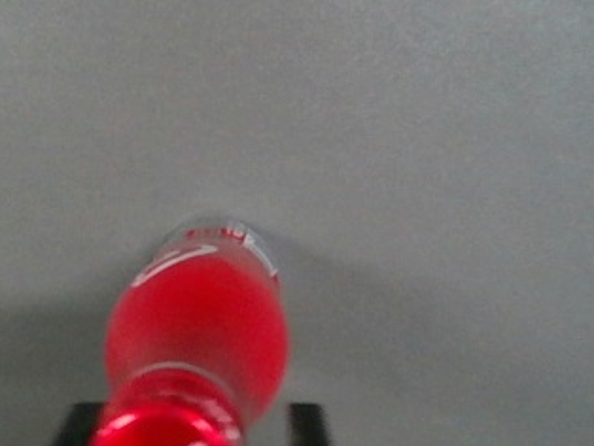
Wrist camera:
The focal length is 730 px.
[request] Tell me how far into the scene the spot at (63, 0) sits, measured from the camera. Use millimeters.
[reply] about 291 millimeters
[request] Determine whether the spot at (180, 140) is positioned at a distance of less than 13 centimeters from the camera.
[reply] no
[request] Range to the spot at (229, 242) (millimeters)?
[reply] about 255 millimeters
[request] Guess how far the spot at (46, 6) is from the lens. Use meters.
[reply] about 0.290 meters
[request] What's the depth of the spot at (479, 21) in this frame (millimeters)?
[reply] about 300 millimeters
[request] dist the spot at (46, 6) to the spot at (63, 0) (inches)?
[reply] about 0.3 inches
